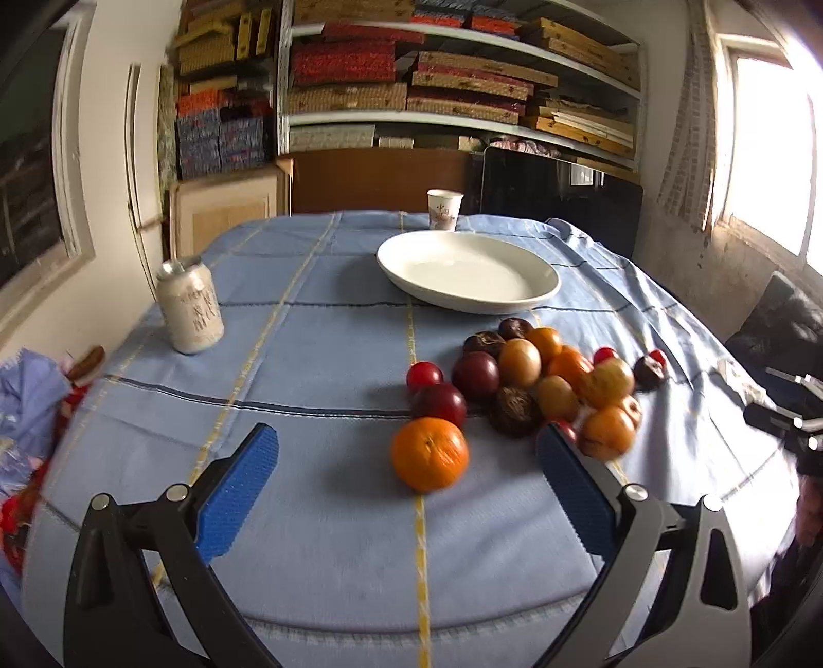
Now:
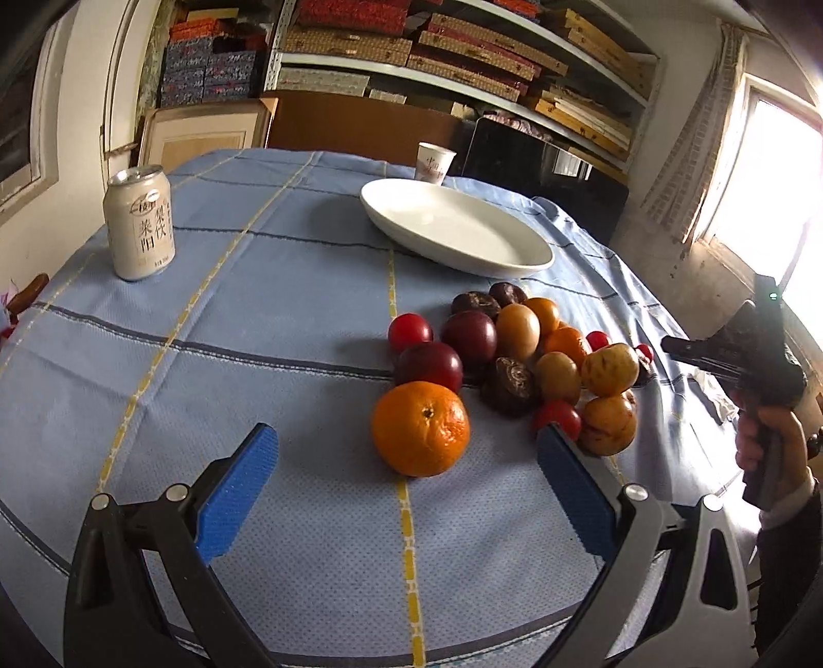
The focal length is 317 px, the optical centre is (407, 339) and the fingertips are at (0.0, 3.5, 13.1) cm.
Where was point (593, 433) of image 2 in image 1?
[589, 443]
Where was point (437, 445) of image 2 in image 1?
[438, 466]
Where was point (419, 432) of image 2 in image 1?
[422, 457]
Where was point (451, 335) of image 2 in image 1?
[459, 375]
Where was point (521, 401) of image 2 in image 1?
[521, 423]
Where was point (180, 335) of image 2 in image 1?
[239, 396]
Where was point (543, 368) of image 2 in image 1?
[541, 393]
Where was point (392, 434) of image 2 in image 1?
[404, 460]
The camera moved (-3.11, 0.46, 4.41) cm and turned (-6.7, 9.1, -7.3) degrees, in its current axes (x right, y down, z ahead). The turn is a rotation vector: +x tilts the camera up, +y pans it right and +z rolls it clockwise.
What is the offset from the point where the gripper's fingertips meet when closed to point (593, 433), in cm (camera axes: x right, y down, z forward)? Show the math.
In image 1: (589, 443)
Lens distortion: large, but it mostly cancels out here
Without the rotation = (589, 443) rotated by (6.7, -9.1, 7.3) degrees = (512, 415)
Disparity in x = 512 − 593 = -81 px
Pixels from centre = 512 − 407 = 105 px
Depth = (focal length × move right − pixels from centre × move ahead) ÷ disparity = (317 × (-3.11) − 105 × 4.41) ÷ (-81) = (-985.87 − 463.05) ÷ (-81) = -1448.92 ÷ (-81) = 17.9 cm
Right of the camera ≈ 12.5 cm
Down from the camera ≈ 6.3 cm
Offset = (right, down, depth) − fingertips = (12.5, 6.3, 17.9) − (0.0, 3.5, 13.1) = (12.5, 2.8, 4.8) cm
Between the fingers? no
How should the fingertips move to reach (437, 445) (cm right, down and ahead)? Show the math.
In image 1: (438, 466)
Lens distortion: small
Without the rotation = (438, 466) rotated by (6.7, -9.1, 7.3) degrees = (374, 424)
Disparity in x = 374 − 437 = -63 px
Pixels from centre = 374 − 407 = -33 px
Depth = (focal length × move right − pixels from centre × move ahead) ÷ disparity = (317 × (-3.11) − (-33) × 4.41) ÷ (-63) = (-985.87 − (-145.53)) ÷ (-63) = -840.34 ÷ (-63) = 13.3 cm
Right of the camera ≈ 1.4 cm
Down from the camera ≈ 4.7 cm
Offset = (right, down, depth) − fingertips = (1.4, 4.7, 13.3) − (0.0, 3.5, 13.1) = (1.4, 1.2, 0.2) cm
Between the fingers? maybe
